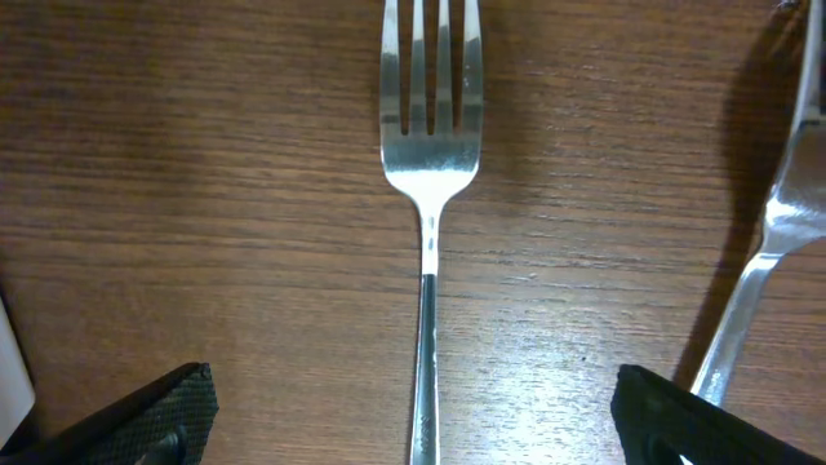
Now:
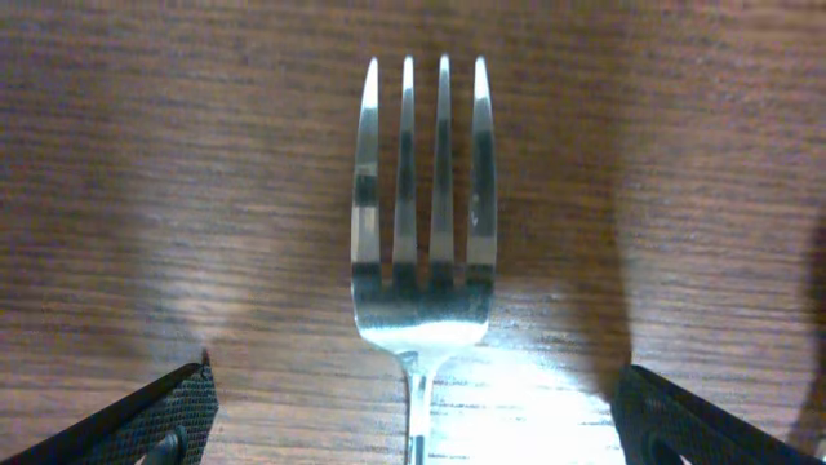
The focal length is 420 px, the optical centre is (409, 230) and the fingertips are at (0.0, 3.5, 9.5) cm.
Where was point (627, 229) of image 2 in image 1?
[584, 103]
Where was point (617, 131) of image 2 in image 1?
[574, 23]
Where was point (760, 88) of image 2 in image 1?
out of view
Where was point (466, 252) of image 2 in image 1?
[461, 105]
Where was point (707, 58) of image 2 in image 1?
out of view
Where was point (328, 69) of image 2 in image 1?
out of view
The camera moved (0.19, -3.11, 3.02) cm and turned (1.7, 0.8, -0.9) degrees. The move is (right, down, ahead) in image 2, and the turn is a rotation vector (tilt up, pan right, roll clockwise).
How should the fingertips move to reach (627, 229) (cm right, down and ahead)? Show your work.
Match in image 1: (584, 103)
Lens distortion: small
Corrected for the turn = (584, 103) rotated by (-1.7, -0.8, 0.9) degrees = (578, 120)
Disparity in y = 120 − 229 = -109 px
Pixels from centre = 120 − 230 = -110 px
Depth = (focal length × move down − pixels from centre × move ahead) ÷ disparity = (420 × (-3.11) − (-110) × 3.02) ÷ (-109) = (-1306.2 − (-332.2)) ÷ (-109) = -974 ÷ (-109) = 8.9 cm
Right of the camera = (x − centre x) × depth ÷ focal length = (627 − 409) × 8.9 ÷ 420 = 4.6 cm
Down from the camera = (y − centre y) × depth ÷ focal length = (229 − 230) × 8.9 ÷ 420 = 0.0 cm
From the fingertips = (right, down, depth) − fingertips = (4.6, 0.0, 8.9) − (0.0, 3.5, 9.5) = (4.6, -3.5, -0.6) cm
Between the fingers? no
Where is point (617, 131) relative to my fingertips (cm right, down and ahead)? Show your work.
Match in image 1: (574, 23)
Lens distortion: small
Corrected for the turn = (574, 23) rotated by (-1.7, -0.8, 0.9) degrees = (568, 42)
Disparity in y = 42 − 131 = -89 px
Pixels from centre = 42 − 230 = -188 px
Depth = (focal length × move down − pixels from centre × move ahead) ÷ disparity = (420 × (-3.11) − (-188) × 3.02) ÷ (-89) = (-1306.2 − (-567.76)) ÷ (-89) = -738.44 ÷ (-89) = 8.3 cm
Right of the camera = (x − centre x) × depth ÷ focal length = (617 − 409) × 8.3 ÷ 420 = 4.1 cm
Down from the camera = (y − centre y) × depth ÷ focal length = (131 − 230) × 8.3 ÷ 420 = -2.0 cm
From the fingertips = (right, down, depth) − fingertips = (4.1, -2.0, 8.3) − (0.0, 3.5, 9.5) = (4.1, -5.5, -1.2) cm
Between the fingers? no
